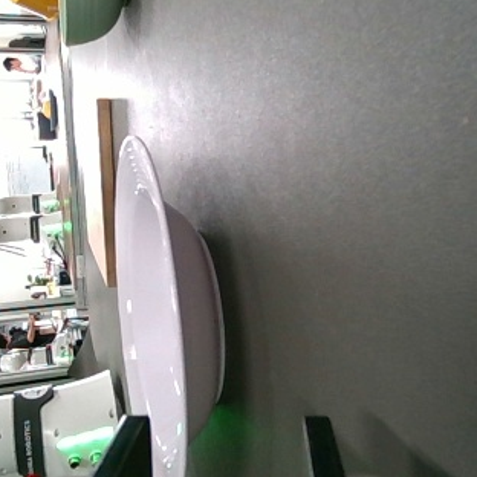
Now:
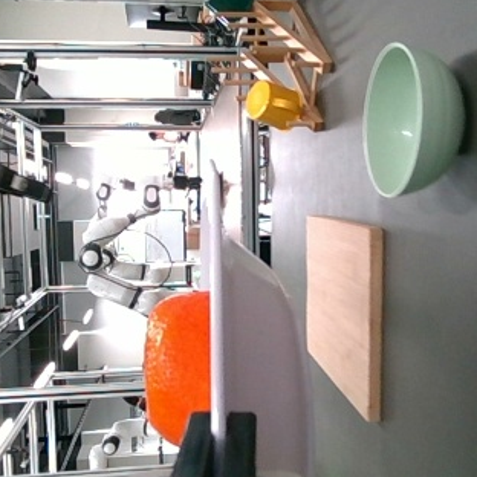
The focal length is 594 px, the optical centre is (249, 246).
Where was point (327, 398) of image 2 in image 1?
[100, 282]
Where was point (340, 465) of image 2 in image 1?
[108, 341]
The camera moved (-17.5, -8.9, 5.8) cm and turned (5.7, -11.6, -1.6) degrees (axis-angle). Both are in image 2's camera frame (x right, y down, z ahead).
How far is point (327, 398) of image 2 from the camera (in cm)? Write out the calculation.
Same point in image 1: (100, 282)
Lens distortion: small
With the camera's turn undone = (100, 282) rotated by (-5.7, 11.6, 1.6) degrees = (221, 338)
Shift in x = 221 - 327 = -106 px
Pixels from centre = 221 - 249 = -28 px
Depth = (focal length * move right - pixels from centre * move ahead) / shift = (594 * (-17.5) - (-28) * 5.8) / (-106) = (-10395 - (-162.4)) / (-106) = -10232.6 / (-106) = 96.5 cm
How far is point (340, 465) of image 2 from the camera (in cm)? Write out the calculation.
Same point in image 1: (108, 341)
Lens distortion: small
With the camera's turn undone = (108, 341) rotated by (-5.7, 11.6, 1.6) degrees = (226, 397)
Shift in x = 226 - 340 = -114 px
Pixels from centre = 226 - 249 = -23 px
Depth = (focal length * move right - pixels from centre * move ahead) / shift = (594 * (-17.5) - (-23) * 5.8) / (-114) = (-10395 - (-133.4)) / (-114) = -10261.6 / (-114) = 90.0 cm
